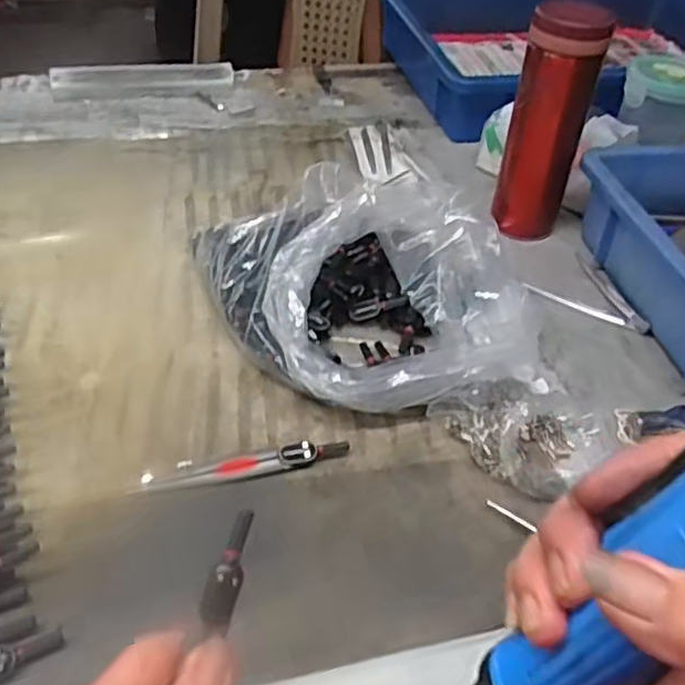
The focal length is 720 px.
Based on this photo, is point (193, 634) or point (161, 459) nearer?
point (193, 634)

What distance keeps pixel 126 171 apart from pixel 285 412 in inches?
13.05

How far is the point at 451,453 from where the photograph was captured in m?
0.452

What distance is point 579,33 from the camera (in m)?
0.539

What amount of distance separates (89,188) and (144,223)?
0.245 ft

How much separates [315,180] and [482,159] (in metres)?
0.244

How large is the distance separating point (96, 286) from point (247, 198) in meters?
0.169

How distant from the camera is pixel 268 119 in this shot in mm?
775

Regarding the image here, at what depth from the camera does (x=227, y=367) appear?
0.493 m

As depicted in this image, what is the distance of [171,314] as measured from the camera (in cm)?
53.5

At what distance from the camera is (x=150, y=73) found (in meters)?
0.834

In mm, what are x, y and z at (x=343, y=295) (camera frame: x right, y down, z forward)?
(0, -35, 540)

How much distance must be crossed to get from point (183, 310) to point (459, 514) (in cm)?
25.4

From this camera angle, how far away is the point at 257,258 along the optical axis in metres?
0.519

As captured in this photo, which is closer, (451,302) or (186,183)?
(451,302)

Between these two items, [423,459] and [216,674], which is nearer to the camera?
[216,674]

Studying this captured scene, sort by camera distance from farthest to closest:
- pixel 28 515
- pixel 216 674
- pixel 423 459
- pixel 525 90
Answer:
pixel 525 90 → pixel 423 459 → pixel 28 515 → pixel 216 674

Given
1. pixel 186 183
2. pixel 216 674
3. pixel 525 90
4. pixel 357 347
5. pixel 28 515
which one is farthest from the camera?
pixel 186 183

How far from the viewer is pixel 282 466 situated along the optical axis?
434 mm

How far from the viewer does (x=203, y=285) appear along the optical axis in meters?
0.554

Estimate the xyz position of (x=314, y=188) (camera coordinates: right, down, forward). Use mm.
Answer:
(-21, -115, 541)

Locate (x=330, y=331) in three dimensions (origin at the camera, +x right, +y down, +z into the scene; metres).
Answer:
(-0.008, -0.008, 0.530)

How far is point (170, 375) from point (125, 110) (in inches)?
15.77
